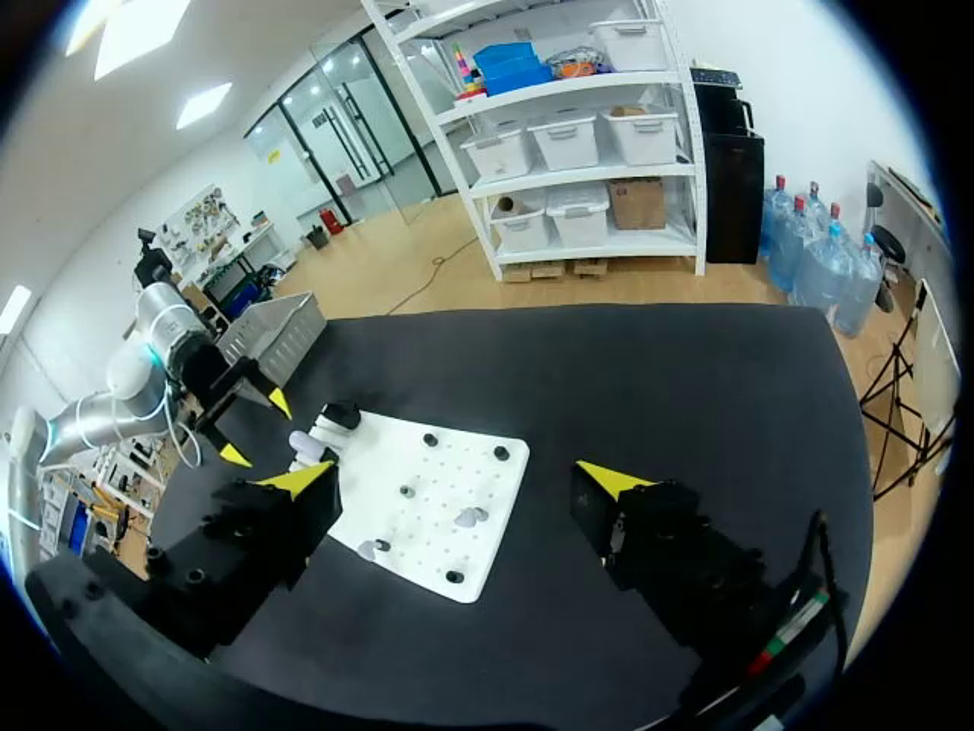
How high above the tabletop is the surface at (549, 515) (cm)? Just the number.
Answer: 0.0
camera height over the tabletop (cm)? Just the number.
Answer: 27.3
